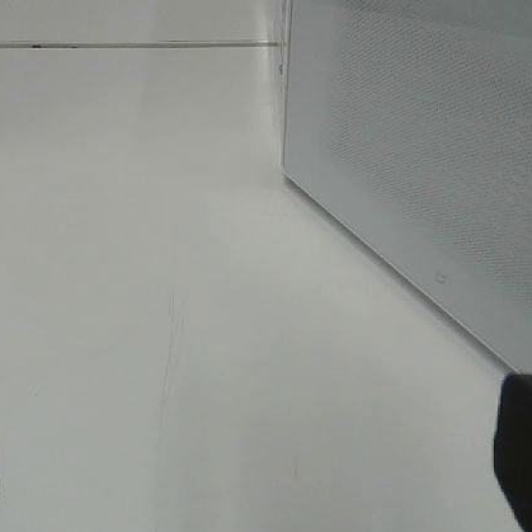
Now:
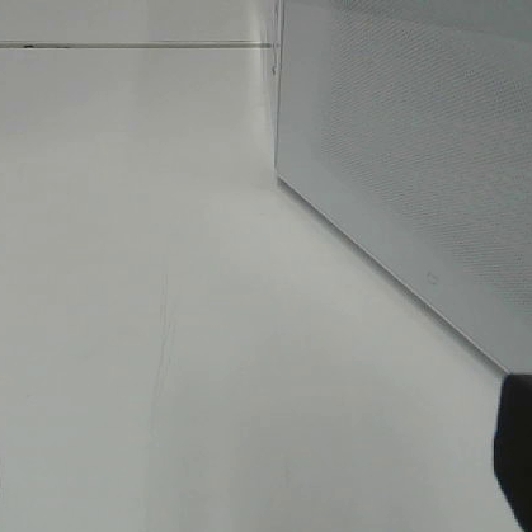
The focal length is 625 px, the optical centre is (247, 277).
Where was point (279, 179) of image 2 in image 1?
[287, 178]
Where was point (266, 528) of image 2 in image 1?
[275, 526]
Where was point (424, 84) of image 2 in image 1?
[433, 83]
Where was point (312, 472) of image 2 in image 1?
[322, 471]
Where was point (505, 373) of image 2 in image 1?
[511, 373]
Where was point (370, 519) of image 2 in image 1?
[379, 518]
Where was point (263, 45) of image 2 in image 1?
[270, 43]
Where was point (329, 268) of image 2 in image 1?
[337, 267]
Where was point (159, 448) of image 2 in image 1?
[168, 447]
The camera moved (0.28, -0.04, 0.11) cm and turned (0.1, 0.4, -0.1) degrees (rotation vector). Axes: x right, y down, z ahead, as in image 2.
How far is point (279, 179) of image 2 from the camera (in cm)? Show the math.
Same point in image 1: (287, 178)
Lens distortion: small
With the camera's turn undone = (287, 178) rotated by (-0.1, -0.4, 0.1) degrees = (283, 179)
Shift in x = 283 - 279 = 4 px, too small to triangulate
Depth by eye ~ 55.8 cm
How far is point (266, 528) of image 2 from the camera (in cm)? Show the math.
Same point in image 1: (275, 526)
Lens distortion: small
With the camera's turn undone = (275, 526) rotated by (-0.1, -0.4, 0.1) degrees = (270, 527)
Shift in x = 270 - 266 = 4 px, too small to triangulate
Depth by eye ~ 35.5 cm
